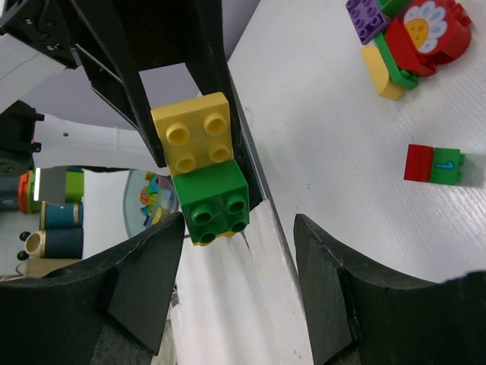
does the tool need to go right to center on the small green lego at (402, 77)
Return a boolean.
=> True
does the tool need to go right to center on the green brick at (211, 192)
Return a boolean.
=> False
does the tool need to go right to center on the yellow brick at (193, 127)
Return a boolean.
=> False
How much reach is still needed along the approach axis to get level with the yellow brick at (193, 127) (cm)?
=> 1.6 cm
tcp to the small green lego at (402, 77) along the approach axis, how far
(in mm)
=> 186 mm
